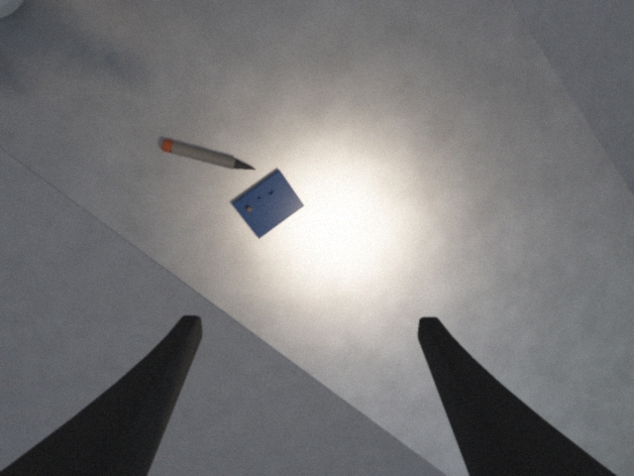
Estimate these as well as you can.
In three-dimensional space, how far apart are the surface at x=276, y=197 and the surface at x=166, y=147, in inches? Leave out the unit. 5.5
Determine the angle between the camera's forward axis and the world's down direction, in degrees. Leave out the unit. 19
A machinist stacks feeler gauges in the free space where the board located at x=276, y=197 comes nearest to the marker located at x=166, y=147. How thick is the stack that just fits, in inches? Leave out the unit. 0.7
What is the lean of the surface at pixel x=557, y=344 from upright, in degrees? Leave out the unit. 90
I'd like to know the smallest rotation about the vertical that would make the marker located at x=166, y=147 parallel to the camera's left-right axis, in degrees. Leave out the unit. 16
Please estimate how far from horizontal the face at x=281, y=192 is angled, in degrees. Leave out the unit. 0
